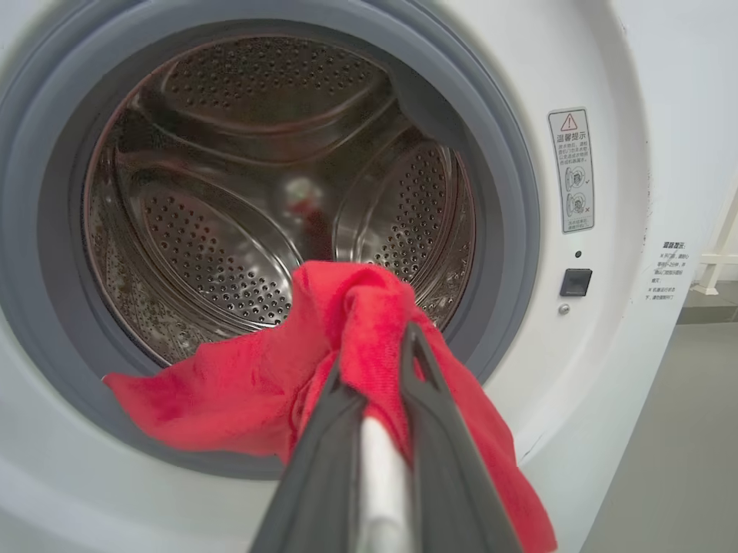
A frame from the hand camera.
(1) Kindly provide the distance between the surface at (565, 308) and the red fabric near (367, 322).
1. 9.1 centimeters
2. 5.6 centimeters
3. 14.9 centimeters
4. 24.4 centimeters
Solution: 4
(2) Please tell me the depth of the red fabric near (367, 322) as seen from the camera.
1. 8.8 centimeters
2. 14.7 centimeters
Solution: 1
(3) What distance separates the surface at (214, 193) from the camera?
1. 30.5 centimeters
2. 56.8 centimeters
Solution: 2
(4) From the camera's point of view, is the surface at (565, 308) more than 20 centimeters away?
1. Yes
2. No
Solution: 1
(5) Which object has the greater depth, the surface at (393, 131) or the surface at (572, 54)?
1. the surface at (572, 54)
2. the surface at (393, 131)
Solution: 2
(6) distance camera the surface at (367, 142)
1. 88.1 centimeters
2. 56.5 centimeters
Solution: 2
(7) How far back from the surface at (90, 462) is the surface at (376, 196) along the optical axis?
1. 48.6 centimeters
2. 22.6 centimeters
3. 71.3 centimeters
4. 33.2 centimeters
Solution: 4
